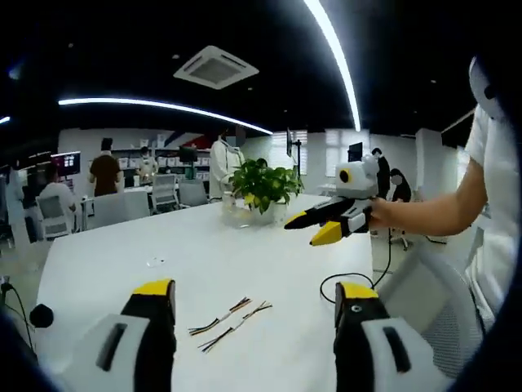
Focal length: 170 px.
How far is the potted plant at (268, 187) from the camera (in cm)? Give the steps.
True size ≈ 31.3 cm
Edge pixels: (242, 164), (287, 203)
Size in pixels = √((287 − 242)² + (203 − 164)²) = 60 px
Distance = focal length × true size ÷ size in pixels = 170 × 31.3 ÷ 60 = 88.7 cm
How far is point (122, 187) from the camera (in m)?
2.20
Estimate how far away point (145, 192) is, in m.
1.10
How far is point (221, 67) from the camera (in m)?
1.91
